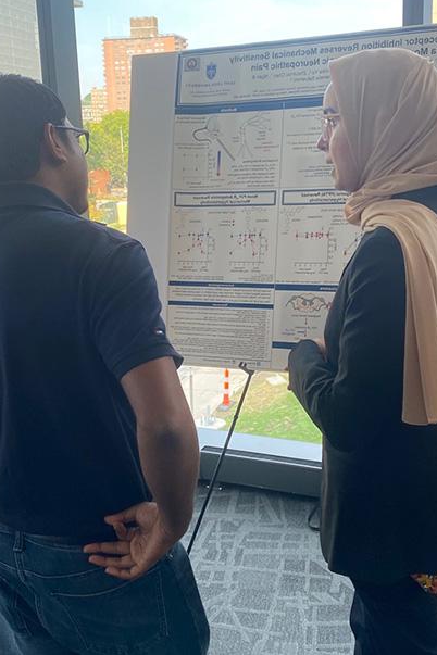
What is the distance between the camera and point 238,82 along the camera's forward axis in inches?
68.2

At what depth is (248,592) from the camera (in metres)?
2.38

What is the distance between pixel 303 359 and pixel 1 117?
67cm

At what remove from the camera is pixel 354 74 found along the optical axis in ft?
4.00

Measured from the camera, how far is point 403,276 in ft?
3.45

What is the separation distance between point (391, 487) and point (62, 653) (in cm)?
60

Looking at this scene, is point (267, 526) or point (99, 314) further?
point (267, 526)

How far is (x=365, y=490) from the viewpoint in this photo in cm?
117

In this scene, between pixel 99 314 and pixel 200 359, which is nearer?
pixel 99 314

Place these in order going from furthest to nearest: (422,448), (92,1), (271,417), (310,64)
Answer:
1. (271,417)
2. (92,1)
3. (310,64)
4. (422,448)

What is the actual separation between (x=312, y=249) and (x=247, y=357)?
1.03 ft

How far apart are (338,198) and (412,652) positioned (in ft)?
3.24

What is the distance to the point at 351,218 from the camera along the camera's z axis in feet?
4.09

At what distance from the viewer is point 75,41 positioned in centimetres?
280

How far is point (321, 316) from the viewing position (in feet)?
5.46

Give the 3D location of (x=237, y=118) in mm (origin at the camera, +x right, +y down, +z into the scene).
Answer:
(48, -528, 1728)

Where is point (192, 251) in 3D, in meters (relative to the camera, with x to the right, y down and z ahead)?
(-0.07, -0.20, 1.77)

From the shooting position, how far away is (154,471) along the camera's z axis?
3.04ft

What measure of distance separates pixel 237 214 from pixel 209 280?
18 cm

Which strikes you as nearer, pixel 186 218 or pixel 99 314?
pixel 99 314

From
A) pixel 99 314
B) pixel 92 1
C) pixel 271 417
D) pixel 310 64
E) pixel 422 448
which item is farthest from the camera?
pixel 271 417

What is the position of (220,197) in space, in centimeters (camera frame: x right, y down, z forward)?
(0, -33, 175)

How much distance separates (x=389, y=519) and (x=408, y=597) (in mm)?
162
